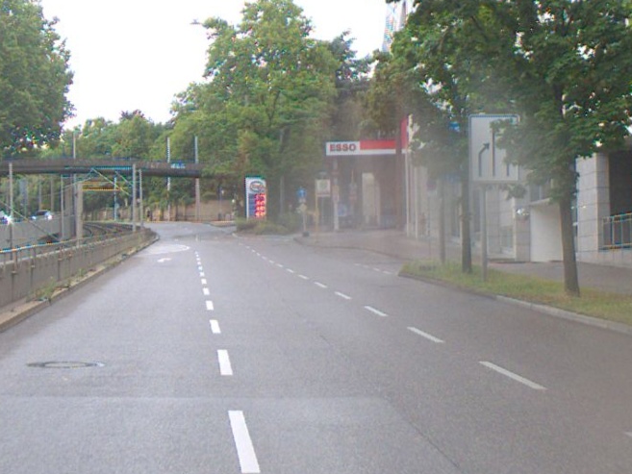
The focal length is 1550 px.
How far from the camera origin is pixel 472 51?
33413 mm

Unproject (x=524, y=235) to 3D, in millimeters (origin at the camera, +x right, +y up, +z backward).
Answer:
(8135, 61, -60693)

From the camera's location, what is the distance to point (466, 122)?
41846mm

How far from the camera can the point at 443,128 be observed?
42344 mm

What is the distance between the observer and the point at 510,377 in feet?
52.4

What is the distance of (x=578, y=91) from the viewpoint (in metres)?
30.2

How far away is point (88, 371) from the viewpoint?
1615 centimetres

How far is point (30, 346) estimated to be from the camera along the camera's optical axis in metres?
19.3

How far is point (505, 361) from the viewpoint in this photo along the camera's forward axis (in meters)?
17.9

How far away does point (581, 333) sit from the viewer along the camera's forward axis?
75.3 feet

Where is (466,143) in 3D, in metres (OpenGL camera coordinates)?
(3.93, 2.34, -41.00)
